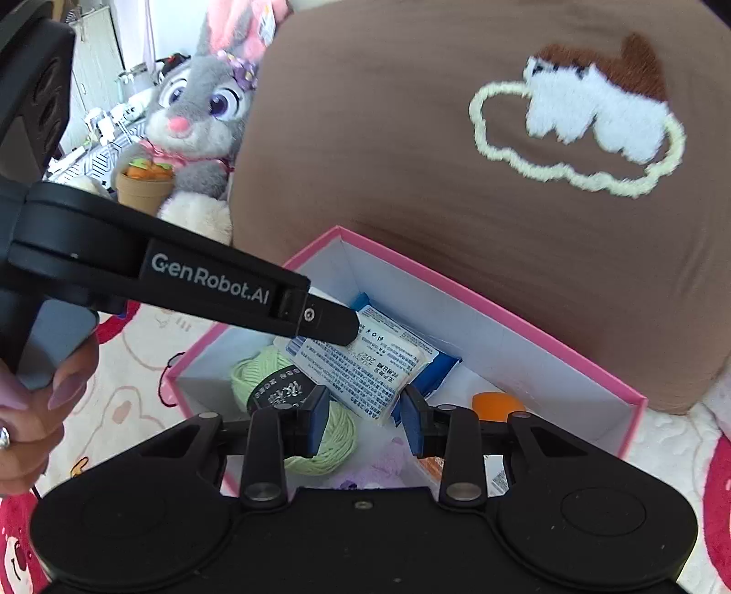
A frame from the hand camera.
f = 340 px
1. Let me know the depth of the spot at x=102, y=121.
75.4 centimeters
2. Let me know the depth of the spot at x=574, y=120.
15.8 centimeters
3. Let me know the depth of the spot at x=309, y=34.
30.6 centimeters
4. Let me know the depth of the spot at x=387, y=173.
27.6 centimeters
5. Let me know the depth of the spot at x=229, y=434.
8.5 centimeters
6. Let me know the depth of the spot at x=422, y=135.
24.3 centimeters
